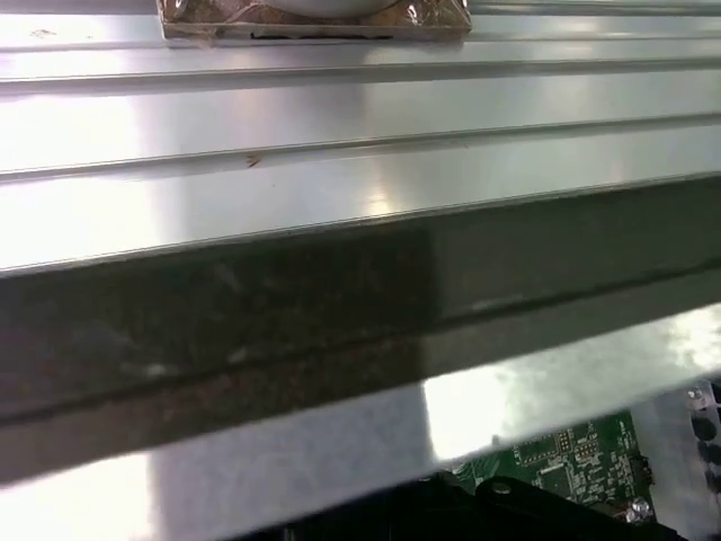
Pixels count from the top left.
What's the length of the vector from the spot at (348, 138) to the ribbed metal table at (339, 114)? Tell me briefly.
My estimate is 0.013 meters.

Does the ribbed metal table at (339, 114) fall at a range of less than 0.5 meters from the camera? Yes or no?
Yes

How far does the spot at (242, 112) sit from the spot at (47, 212)? Tell me briefly.
roughly 0.095 meters

What depth does the camera see the spot at (348, 138) at? Tell me briefly.
It's 0.223 meters away.

